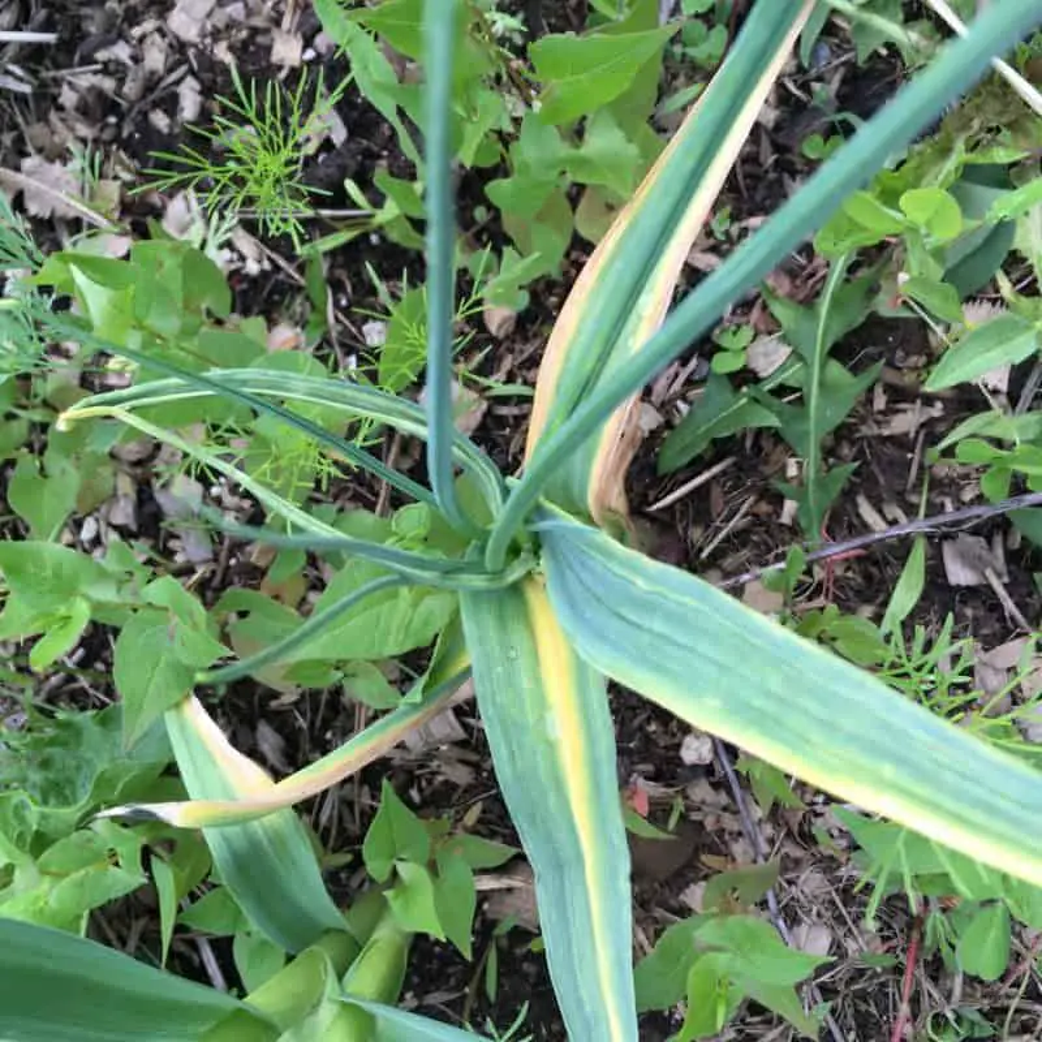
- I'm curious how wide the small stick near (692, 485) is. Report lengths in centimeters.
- 0.4 centimeters.
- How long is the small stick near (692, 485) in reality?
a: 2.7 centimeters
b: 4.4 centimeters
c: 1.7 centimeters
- b
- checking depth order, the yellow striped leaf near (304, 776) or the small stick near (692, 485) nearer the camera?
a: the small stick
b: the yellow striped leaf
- b
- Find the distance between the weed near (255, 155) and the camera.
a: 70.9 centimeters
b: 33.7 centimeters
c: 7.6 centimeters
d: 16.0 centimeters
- a
